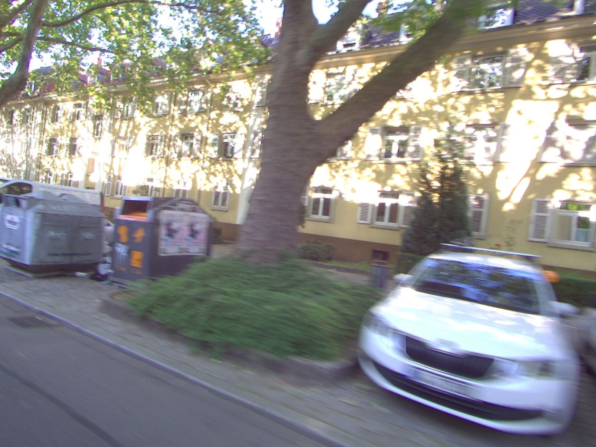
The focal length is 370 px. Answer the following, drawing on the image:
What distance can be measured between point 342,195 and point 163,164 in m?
13.5

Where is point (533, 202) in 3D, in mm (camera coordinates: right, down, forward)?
(9025, -780, 14507)

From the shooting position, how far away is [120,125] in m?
27.8

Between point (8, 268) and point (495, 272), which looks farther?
point (8, 268)

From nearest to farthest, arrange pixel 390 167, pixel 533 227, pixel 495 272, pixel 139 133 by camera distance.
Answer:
pixel 495 272 → pixel 533 227 → pixel 390 167 → pixel 139 133

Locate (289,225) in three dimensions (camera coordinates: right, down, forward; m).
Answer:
(-0.14, 0.04, 6.15)

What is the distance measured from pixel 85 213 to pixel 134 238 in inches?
66.2

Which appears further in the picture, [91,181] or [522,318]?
[91,181]

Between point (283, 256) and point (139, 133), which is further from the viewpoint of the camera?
point (139, 133)

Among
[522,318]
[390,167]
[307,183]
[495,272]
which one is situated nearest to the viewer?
[522,318]

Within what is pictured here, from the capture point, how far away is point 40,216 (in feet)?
22.1

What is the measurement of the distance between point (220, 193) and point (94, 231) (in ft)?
48.2

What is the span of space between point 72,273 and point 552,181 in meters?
16.1

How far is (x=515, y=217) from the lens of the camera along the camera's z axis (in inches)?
583

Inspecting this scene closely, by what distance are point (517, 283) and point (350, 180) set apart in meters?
13.5

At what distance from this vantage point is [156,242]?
6630 millimetres

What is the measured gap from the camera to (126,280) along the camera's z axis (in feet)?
22.4

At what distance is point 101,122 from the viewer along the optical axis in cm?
2917

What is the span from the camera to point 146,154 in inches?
1028

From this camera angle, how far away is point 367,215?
17.7 m

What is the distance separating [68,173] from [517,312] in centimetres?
3527

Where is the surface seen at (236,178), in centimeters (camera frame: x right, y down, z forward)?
(-364, -257, 2172)

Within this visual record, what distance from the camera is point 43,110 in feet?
109
